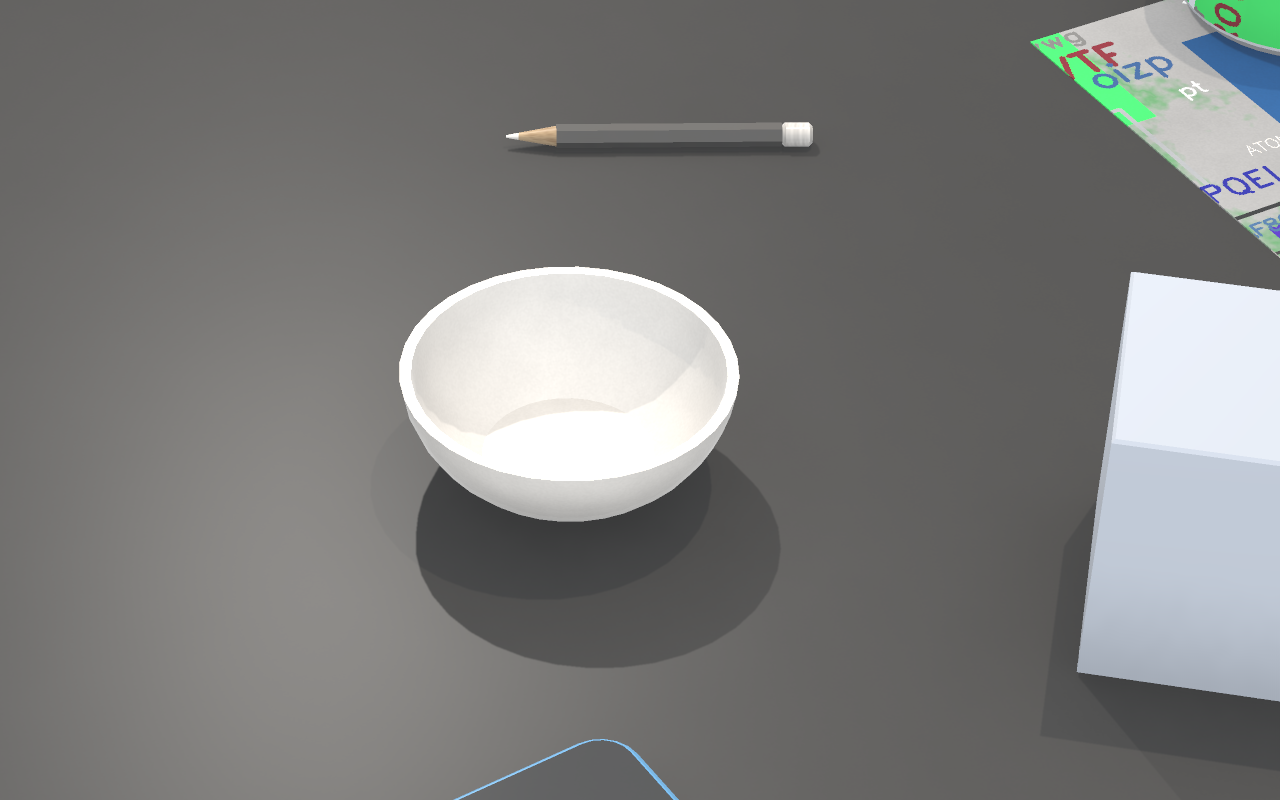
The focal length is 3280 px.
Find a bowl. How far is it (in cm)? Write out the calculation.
Location: (569, 390)
Endpoints: (403, 394), (736, 394)
Size in pixels = 736 - 403 = 333 px
Physical size ~ 8.4 cm
Depth = focal length * physical size / size in pixels = 3280 * 8.4 / 333 = 82.7 cm
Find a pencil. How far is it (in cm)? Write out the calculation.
Location: (671, 135)
Endpoints: (506, 136), (812, 134)
Size in pixels = sqrt((812 - 506)**2 + (136 - 134)**2) = 306 px
Physical size ~ 9.0 cm
Depth = focal length * physical size / size in pixels = 3280 * 9.0 / 306 = 96.5 cm
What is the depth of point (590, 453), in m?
0.85
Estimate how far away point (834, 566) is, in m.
0.83
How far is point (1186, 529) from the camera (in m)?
0.77
